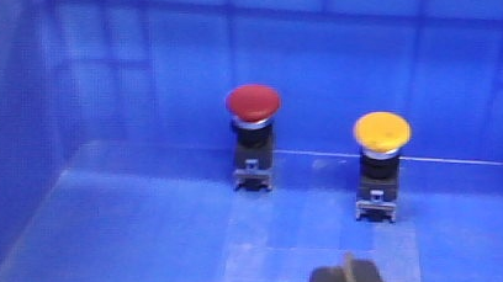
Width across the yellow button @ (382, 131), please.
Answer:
about 37 millimetres
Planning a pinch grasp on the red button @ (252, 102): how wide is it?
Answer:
about 37 millimetres
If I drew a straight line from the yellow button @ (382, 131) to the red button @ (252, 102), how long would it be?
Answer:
about 91 millimetres
